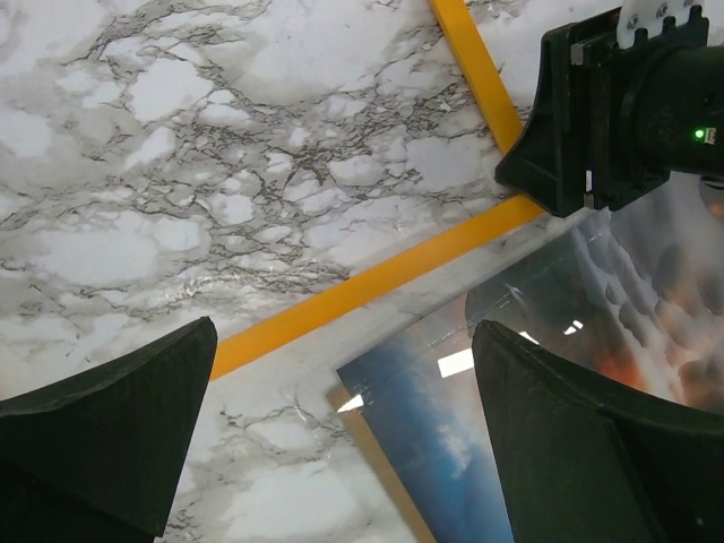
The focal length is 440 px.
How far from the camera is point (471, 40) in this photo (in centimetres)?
32.7

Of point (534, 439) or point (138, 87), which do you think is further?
point (138, 87)

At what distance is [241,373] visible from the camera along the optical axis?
12.43 inches

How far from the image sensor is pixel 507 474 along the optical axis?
0.116m

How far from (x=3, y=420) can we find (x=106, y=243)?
0.272 meters

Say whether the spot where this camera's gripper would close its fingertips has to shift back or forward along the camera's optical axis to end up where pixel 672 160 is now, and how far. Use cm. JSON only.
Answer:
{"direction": "forward", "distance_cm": 5.6}

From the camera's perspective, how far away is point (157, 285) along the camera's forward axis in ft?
1.018

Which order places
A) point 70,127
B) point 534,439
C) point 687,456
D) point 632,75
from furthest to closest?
point 70,127, point 632,75, point 534,439, point 687,456

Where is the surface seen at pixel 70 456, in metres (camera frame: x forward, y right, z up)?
(0.075, -0.050, -0.031)

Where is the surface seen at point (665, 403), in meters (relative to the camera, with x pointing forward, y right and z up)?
(0.080, 0.055, -0.023)

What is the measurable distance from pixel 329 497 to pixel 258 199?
222 mm

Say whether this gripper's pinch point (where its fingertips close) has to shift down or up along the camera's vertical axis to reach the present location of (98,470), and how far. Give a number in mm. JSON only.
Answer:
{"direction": "down", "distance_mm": 18}

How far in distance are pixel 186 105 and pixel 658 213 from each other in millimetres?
368

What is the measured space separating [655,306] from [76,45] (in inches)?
18.52

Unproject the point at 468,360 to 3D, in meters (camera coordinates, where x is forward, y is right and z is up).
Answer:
(0.332, 0.078, -0.063)

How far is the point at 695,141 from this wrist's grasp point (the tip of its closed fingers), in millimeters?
174

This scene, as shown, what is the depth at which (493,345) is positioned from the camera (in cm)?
12.7

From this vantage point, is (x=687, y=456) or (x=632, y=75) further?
(x=632, y=75)

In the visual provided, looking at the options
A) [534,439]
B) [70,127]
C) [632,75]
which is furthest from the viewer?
[70,127]

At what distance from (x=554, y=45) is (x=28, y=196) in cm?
34.1

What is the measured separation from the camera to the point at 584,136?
23.9 cm

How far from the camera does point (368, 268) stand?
326 mm

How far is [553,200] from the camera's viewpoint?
274mm

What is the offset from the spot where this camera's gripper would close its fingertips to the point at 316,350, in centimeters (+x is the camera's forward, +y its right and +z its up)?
(17.2, -2.9, -3.4)

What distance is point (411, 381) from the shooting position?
0.327 meters

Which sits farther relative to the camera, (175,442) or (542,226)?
(542,226)

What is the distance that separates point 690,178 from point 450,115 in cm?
20.0
